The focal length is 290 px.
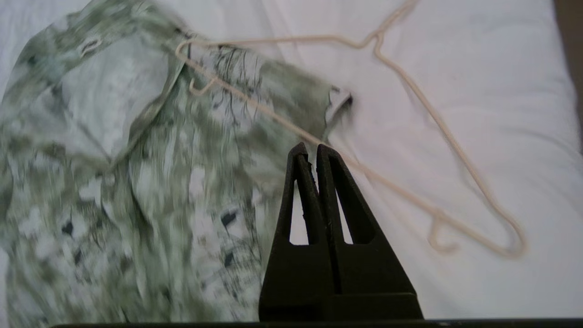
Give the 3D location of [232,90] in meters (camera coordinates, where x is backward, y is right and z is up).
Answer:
(-0.320, -0.064, 0.082)

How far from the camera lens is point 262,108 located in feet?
1.004

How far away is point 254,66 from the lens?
30.4 cm

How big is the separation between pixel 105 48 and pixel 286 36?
0.886 ft

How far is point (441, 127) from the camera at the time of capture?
10.26 inches

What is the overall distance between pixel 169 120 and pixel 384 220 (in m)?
0.278

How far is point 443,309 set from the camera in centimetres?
26.0

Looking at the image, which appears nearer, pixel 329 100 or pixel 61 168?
pixel 329 100

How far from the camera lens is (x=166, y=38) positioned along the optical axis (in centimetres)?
33.9

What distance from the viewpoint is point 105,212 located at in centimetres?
39.2

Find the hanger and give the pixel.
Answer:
(434, 114)

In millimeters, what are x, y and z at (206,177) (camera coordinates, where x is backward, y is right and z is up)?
(-337, -98, -14)

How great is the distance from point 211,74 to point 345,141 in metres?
0.169

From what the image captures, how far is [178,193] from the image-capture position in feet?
1.146

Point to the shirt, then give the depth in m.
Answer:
[150,150], 0.371 m

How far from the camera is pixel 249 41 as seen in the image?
32.7 centimetres

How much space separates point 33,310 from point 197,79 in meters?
0.422

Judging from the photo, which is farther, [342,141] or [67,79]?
[67,79]
